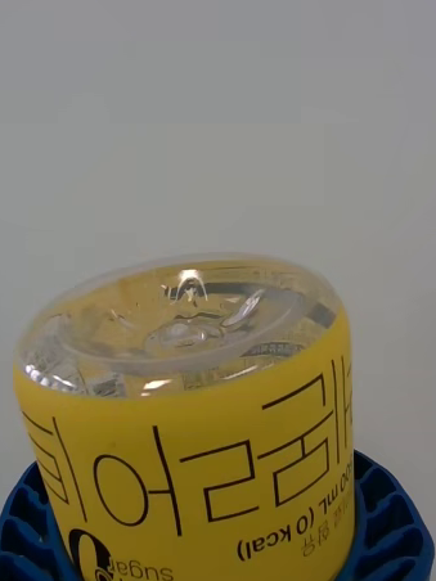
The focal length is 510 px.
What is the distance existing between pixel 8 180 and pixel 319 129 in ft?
0.561

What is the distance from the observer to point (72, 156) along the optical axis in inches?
10.69

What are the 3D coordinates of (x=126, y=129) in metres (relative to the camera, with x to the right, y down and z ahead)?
(-0.049, -0.086, 0.266)

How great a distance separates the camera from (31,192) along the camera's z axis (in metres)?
0.277

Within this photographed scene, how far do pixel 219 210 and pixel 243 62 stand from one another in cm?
7.5

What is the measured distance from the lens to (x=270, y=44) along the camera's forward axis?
25.1cm

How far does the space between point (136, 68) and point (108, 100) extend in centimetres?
2.2

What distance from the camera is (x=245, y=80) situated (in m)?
0.255

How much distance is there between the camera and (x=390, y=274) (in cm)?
26.4

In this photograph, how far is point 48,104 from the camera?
267 millimetres

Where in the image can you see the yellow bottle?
[187,442]

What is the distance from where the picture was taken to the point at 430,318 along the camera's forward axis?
0.872 feet

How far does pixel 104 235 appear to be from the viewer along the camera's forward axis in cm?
27.9

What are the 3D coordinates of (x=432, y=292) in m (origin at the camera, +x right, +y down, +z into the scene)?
(0.110, 0.001, 0.263)

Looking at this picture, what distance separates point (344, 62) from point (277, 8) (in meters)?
0.042
